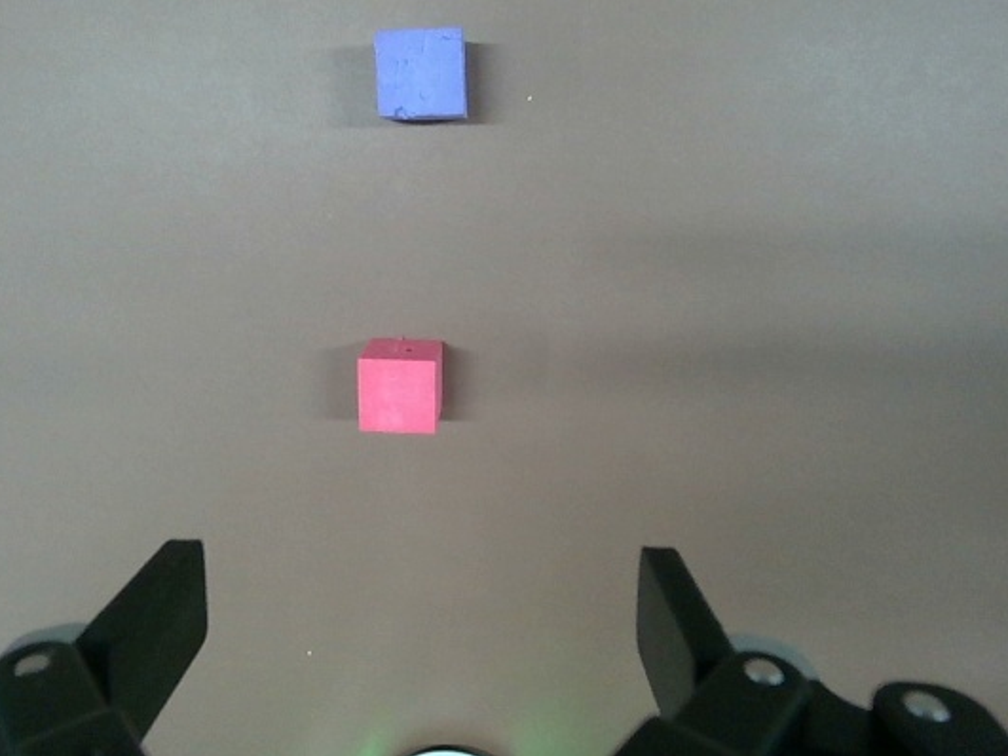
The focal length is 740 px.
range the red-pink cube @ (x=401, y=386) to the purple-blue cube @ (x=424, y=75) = 0.230 m.
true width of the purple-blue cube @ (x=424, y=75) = 0.065 m.
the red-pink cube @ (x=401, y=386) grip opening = 0.066 m.
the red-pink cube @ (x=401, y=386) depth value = 0.565 m.
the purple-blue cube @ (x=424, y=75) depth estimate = 0.515 m.
